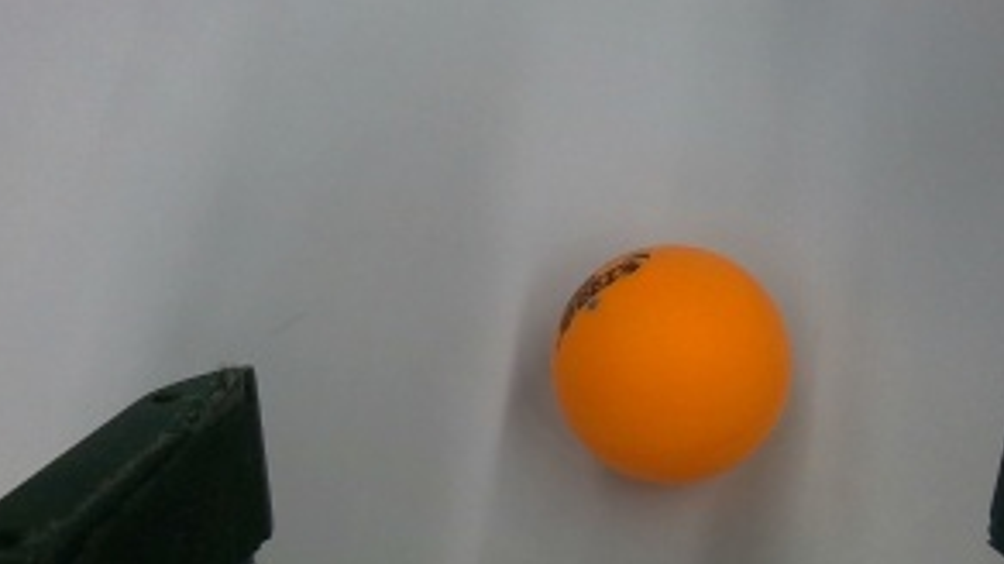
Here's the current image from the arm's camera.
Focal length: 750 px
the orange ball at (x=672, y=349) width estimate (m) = 0.04
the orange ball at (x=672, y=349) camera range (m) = 0.11
